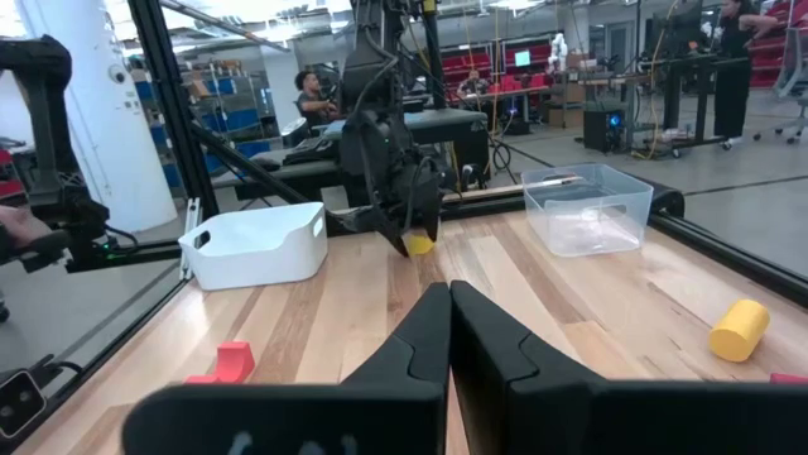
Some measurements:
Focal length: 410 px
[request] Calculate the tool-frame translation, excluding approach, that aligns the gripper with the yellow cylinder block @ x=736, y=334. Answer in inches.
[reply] right: 10.0 inches / down: 5.4 inches
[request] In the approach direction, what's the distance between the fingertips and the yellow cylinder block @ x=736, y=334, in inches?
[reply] 7.2 inches
